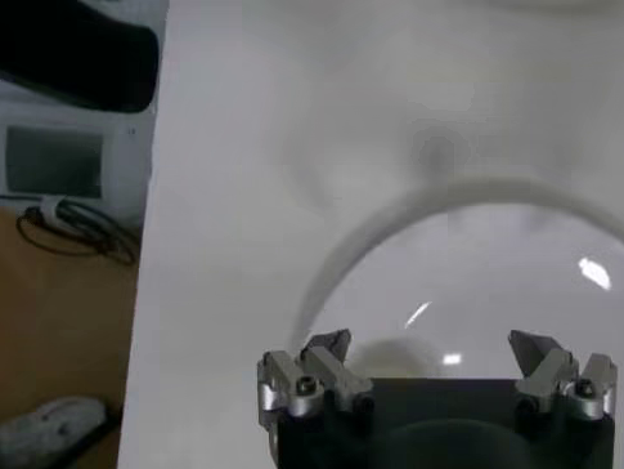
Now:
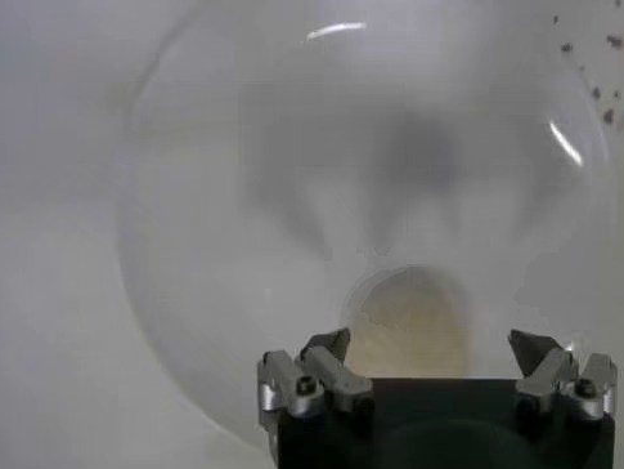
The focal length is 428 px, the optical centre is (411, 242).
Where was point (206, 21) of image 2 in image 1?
[364, 262]
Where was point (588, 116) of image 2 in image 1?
out of view
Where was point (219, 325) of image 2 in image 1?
out of view
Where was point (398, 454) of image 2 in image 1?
on the gripper
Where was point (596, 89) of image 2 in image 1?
out of view
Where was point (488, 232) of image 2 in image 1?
hidden
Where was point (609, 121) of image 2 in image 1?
out of view
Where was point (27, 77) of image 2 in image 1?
[226, 298]
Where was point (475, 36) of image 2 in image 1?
[574, 256]
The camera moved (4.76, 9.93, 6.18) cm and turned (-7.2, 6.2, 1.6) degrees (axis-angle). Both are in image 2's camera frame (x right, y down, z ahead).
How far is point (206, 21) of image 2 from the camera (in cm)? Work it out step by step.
Match in image 1: (364, 262)
Lens distortion: small
Without the rotation = (364, 262) rotated by (7.2, -6.2, -1.6) degrees = (316, 210)
Disparity in y = 210 − 21 = 189 px
Pixels from centre = 210 − 242 = -32 px
Depth = (focal length × move down − pixels from centre × move ahead) / disparity = (428 × 9.93 − (-32) × 6.18) / 189 = (4250.04 − (-197.76)) / 189 = 4447.8 / 189 = 23.5 cm
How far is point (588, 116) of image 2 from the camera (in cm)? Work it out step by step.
Match in image 1: out of view, so can't triangulate
Estimated depth ≈ 30.7 cm
